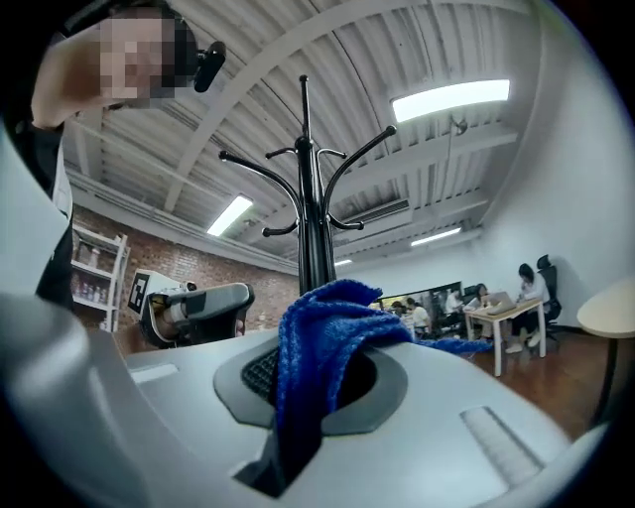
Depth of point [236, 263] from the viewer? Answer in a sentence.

Relative to the camera, point [236, 263] sits at a depth of 3.30 m.

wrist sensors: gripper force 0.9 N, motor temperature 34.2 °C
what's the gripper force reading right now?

the gripper force is reading 0.9 N.

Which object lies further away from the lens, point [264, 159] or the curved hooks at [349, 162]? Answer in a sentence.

From the camera's viewpoint, the farther of point [264, 159] and the curved hooks at [349, 162] is point [264, 159].

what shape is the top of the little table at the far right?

rounded, like a circle

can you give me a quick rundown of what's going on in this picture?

it's a fisheye view of an indoor room with a ribbed white ceiling, long lights and a brick wall. a blue cloth is draped in front of a black coat stand, and someone with a blurred-out face is close by at the upper left. in the background on the right, a few people are sitting around tables.

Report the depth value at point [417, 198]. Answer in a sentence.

From where the picture was taken, point [417, 198] is about 2.57 m away.

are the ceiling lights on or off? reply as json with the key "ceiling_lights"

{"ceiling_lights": "on"}

